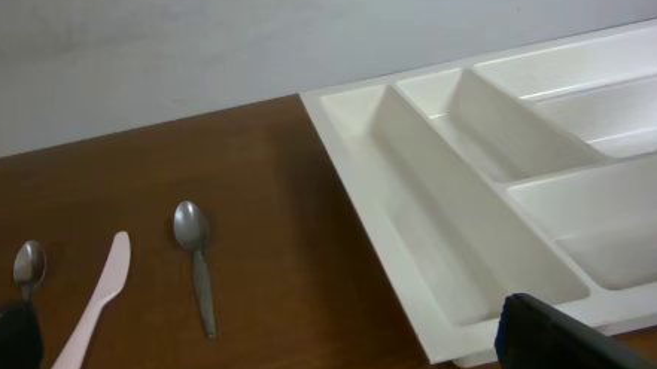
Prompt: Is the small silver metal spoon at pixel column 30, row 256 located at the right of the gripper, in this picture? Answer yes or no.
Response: No.

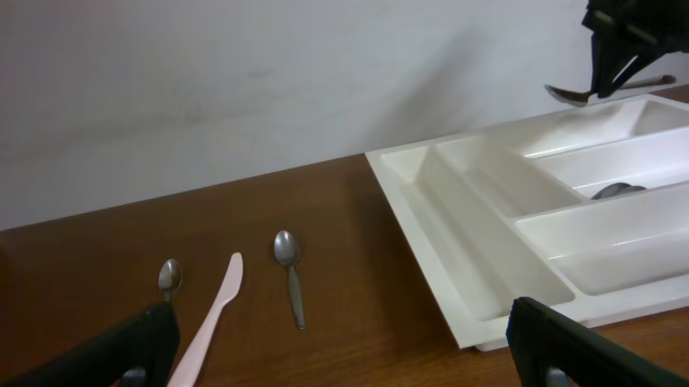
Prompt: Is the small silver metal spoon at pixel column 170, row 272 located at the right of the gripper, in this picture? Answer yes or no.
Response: No.

